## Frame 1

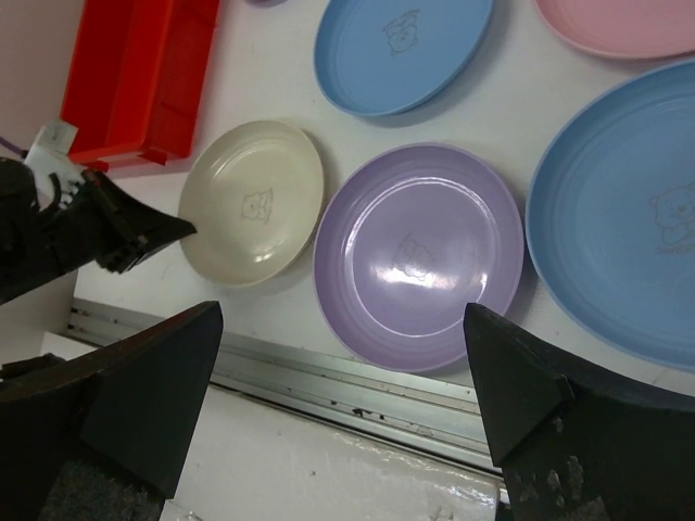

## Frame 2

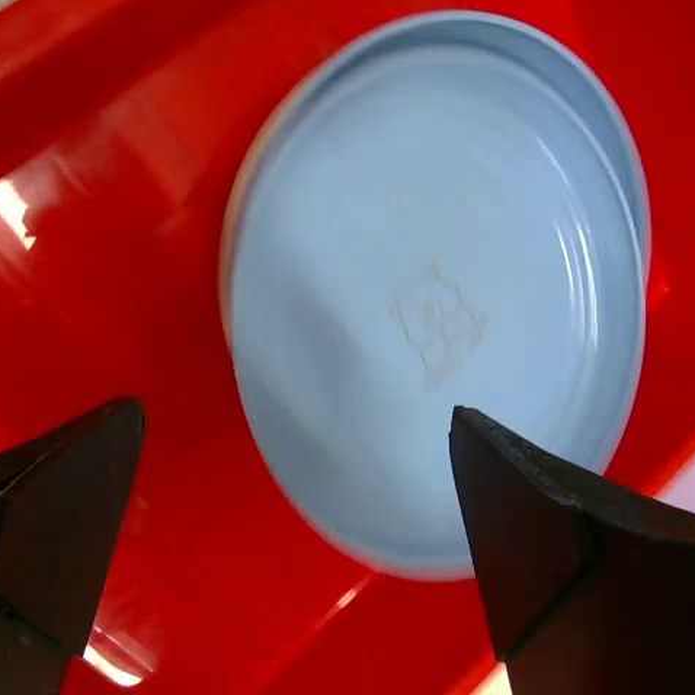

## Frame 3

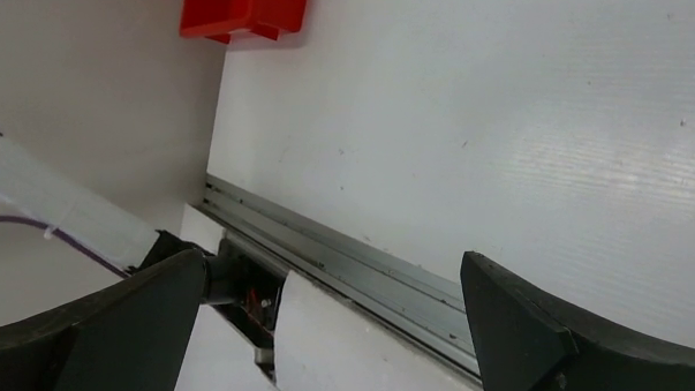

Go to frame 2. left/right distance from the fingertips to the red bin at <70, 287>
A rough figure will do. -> Left by 9 centimeters.
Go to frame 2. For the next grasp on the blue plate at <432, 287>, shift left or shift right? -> Right.
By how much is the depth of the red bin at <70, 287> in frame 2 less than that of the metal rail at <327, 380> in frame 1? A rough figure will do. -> 21 centimeters.
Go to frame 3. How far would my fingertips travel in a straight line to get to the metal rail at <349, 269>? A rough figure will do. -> 32 centimeters.
